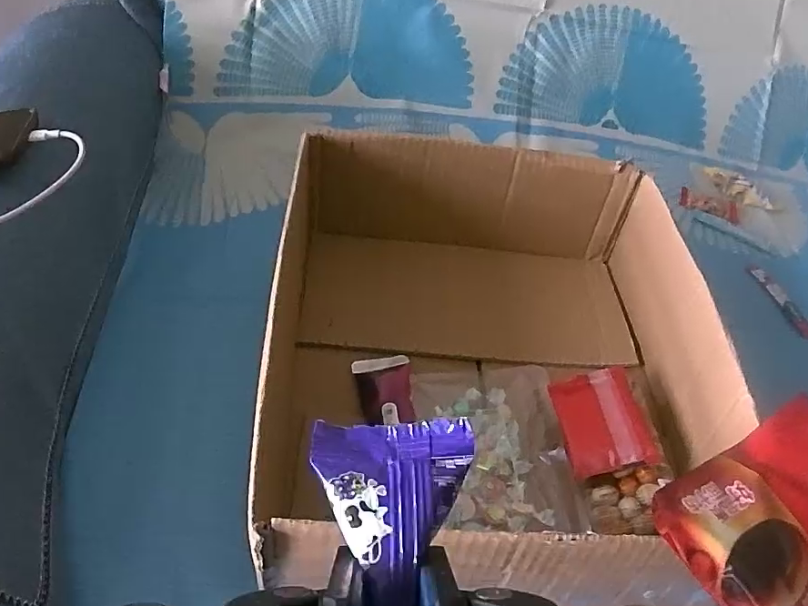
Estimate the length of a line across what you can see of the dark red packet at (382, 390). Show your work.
Actual size ≈ 3.8 cm
Opposite edges: (356, 394), (411, 387)
Size in pixels = √((411 - 356)² + (394 - 387)²) = 55 px
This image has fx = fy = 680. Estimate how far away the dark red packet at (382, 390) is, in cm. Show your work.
Distance from the camera = focal length × actual size / size in pixels = 680 × 3.8 / 55 = 47.0 cm
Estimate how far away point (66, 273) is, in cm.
44.5
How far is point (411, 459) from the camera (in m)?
0.152
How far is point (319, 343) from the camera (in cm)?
49.1
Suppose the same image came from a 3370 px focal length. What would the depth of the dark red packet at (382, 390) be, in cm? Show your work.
Distance from the camera = focal length × actual size / size in pixels = 3370 × 3.8 / 55 = 232.8 cm
